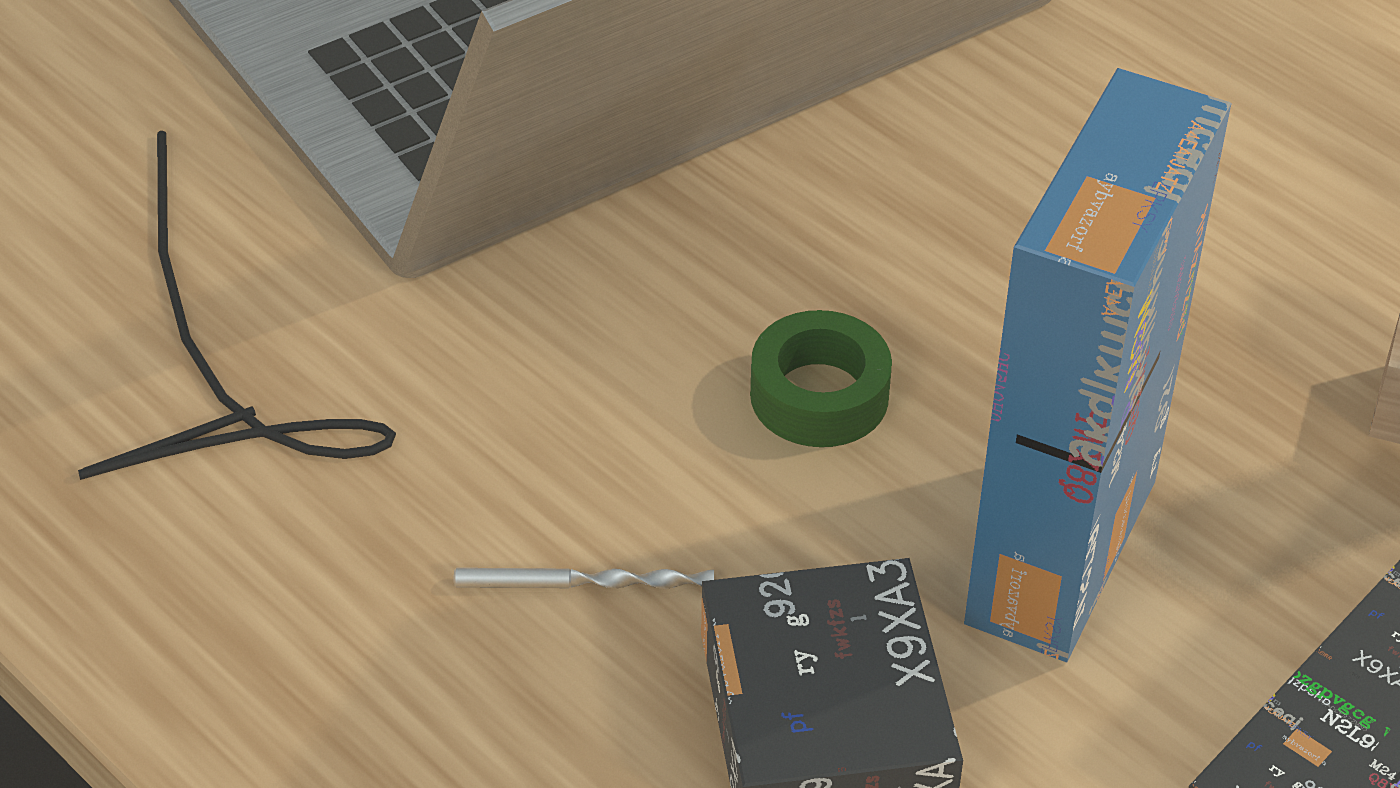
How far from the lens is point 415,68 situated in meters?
1.121

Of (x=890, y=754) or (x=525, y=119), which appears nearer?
(x=890, y=754)

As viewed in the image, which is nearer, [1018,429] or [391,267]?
[1018,429]

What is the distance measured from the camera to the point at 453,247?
1.049 m

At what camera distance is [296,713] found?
0.916 m

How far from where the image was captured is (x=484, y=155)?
0.972m

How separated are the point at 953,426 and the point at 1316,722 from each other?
18.7cm

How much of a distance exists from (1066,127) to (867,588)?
0.283m

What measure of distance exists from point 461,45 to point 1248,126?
1.062 feet

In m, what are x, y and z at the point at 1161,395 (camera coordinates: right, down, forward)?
(0.156, 0.001, 0.930)

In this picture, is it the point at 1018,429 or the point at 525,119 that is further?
the point at 525,119

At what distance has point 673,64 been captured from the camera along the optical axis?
3.249ft

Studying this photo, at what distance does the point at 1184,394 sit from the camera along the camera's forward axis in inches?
40.15

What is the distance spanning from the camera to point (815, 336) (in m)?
1.017

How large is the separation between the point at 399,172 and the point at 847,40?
18.3 cm

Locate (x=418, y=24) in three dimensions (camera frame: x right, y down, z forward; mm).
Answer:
(-117, -153, 1140)

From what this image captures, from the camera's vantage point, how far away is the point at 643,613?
0.947 meters

